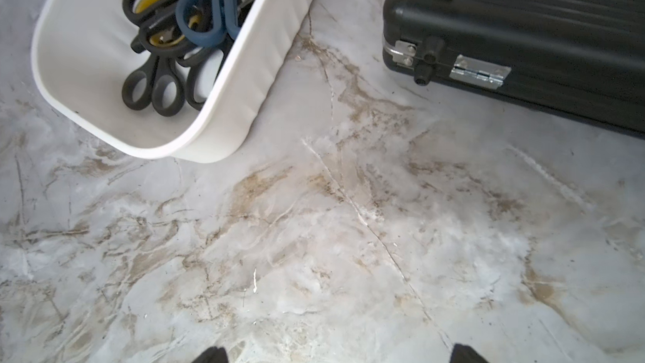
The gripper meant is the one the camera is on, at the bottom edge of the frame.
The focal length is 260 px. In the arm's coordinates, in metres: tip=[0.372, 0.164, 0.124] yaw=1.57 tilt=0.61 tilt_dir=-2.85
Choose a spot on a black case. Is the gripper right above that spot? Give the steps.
Black case: pixel (601, 53)
Going straight down, the gripper lands at: (368, 299)
Offset right in the image ≈ 0.124 m
Offset up in the image ≈ 0.130 m
Image right, in the arm's axes = (cos(yaw), sin(yaw)) = (cos(1.57), sin(1.57)) = (0.001, 1.000)
Image up, in the arm's axes = (-sin(yaw), cos(yaw)) = (-1.000, 0.001)
Move = offset right × image right + offset up × image up = 0.124 × (0.001, 1.000) + 0.130 × (-1.000, 0.001) = (-0.130, 0.124) m
New position = tip + move = (0.372, 0.164) + (-0.130, 0.124) = (0.242, 0.288) m
Length of the move = √((-0.130)² + 0.124²) = 0.180 m
Lined up (within 0.02 m)? 0.180 ≥ 0.02, so no
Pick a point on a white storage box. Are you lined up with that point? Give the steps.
White storage box: pixel (85, 60)
Going straight down, the gripper lands at: (368, 299)
Offset right in the image ≈ -0.230 m
Offset up in the image ≈ 0.178 m
Image right, in the arm's axes = (cos(yaw), sin(yaw)) = (cos(1.57), sin(1.57)) = (0.001, 1.000)
Image up, in the arm's axes = (-sin(yaw), cos(yaw)) = (-1.000, 0.001)
Move = offset right × image right + offset up × image up = -0.230 × (0.001, 1.000) + 0.178 × (-1.000, 0.001) = (-0.178, -0.230) m
New position = tip + move = (0.372, 0.164) + (-0.178, -0.230) = (0.194, -0.066) m
Length of the move = √((-0.178)² + (-0.230)²) = 0.291 m
Lined up (within 0.02 m)? 0.291 ≥ 0.02, so no
